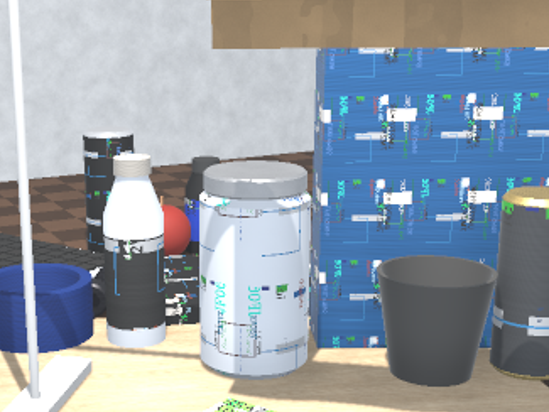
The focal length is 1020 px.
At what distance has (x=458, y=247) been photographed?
810 millimetres

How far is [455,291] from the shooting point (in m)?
0.72

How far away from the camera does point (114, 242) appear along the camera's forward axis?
2.608 ft

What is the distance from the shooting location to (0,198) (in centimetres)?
135.2

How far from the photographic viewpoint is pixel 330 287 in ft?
2.65

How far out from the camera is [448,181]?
2.616 ft

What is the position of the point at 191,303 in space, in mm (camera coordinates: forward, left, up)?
(873, 71, -83)

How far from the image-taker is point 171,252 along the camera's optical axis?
105.3 centimetres

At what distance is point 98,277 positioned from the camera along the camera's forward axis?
912 mm

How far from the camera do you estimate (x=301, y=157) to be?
1.65 m
